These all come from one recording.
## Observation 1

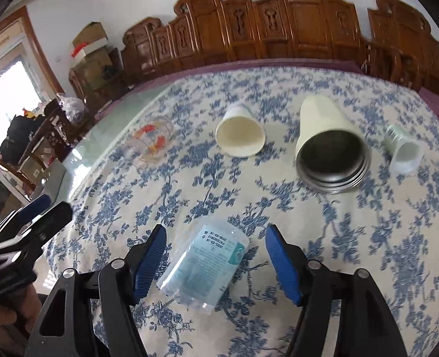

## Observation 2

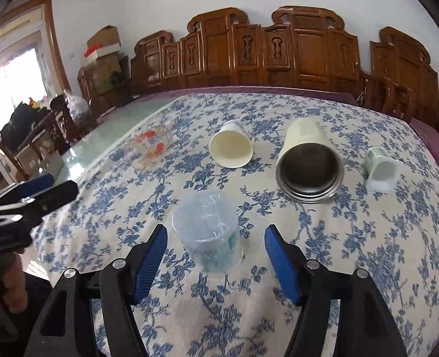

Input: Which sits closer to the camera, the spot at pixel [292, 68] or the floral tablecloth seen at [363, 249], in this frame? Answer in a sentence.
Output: The floral tablecloth seen at [363, 249] is in front.
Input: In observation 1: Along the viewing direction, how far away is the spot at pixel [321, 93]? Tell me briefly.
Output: Roughly 36.0cm.
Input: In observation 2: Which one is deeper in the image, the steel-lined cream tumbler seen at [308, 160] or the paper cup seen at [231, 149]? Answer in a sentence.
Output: The paper cup, it's more distant.
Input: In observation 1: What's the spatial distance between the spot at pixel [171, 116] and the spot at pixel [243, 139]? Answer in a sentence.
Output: It's about 26.5cm.
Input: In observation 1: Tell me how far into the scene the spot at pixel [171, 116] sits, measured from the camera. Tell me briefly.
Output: About 45.1cm.
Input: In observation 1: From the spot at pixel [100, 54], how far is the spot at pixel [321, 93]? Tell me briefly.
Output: Best guess: 209.3cm.
